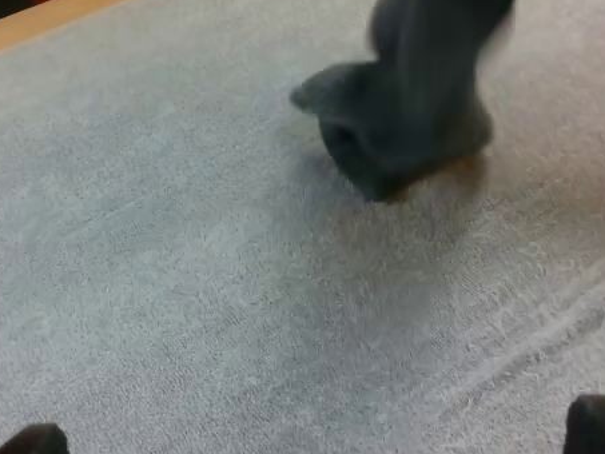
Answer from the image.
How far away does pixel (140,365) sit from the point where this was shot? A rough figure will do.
That's 44 centimetres.
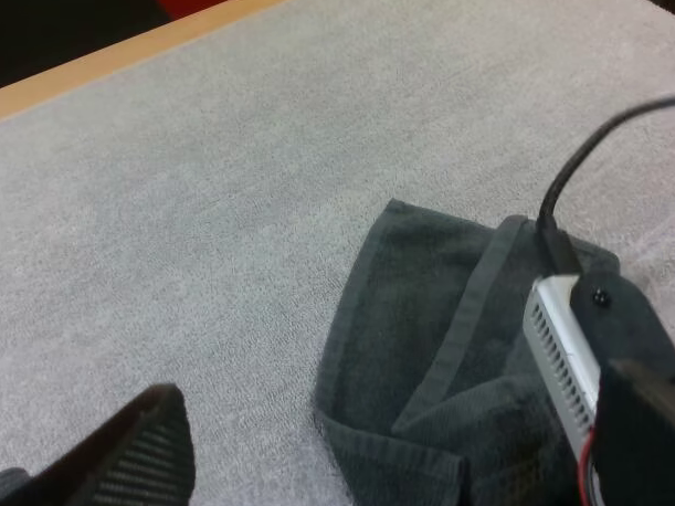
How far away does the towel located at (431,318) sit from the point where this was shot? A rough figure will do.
That's 44 centimetres.
